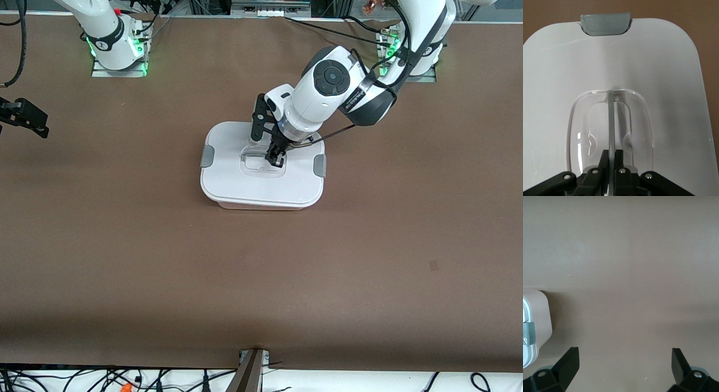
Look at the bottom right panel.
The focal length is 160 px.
**Question:** Exercise: find the lateral displacement from the fingertips to the box at x=541, y=314. Give it in centimeters.
**Answer:** left: 29

**Question:** How far to go forward till I'm level with the box at x=541, y=314 (centimeters)?
**Answer:** 34

